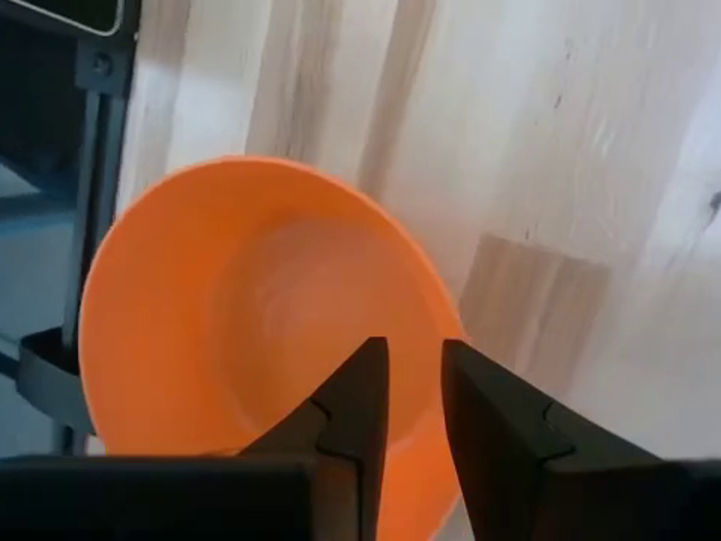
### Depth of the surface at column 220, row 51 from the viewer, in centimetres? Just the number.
17.2

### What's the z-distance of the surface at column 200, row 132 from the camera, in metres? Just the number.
0.179

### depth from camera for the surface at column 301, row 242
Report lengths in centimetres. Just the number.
15.8

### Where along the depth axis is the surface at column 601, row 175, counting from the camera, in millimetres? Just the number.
134

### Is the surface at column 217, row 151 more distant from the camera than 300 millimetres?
No.

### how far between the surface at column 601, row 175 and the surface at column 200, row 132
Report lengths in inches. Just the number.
5.3

